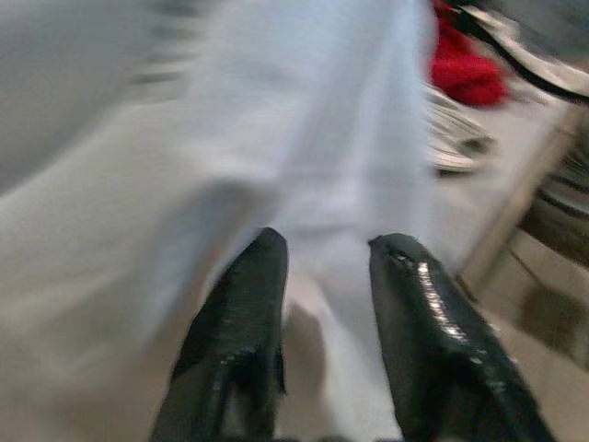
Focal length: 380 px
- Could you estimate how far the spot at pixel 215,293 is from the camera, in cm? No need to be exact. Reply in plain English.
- The camera sees the spot at pixel 215,293 at a depth of 7 centimeters.
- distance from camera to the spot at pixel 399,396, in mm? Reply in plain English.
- The spot at pixel 399,396 is at a depth of 76 millimeters.
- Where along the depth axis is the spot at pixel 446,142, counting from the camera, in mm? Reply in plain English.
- The estimated depth of the spot at pixel 446,142 from the camera is 401 millimeters.
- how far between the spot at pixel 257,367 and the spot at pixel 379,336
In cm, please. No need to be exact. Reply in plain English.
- The distance separating the spot at pixel 257,367 and the spot at pixel 379,336 is roughly 4 centimeters.
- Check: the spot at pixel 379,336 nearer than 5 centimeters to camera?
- no
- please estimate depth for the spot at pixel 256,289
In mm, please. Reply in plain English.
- The distance from the camera to the spot at pixel 256,289 is 73 millimeters.
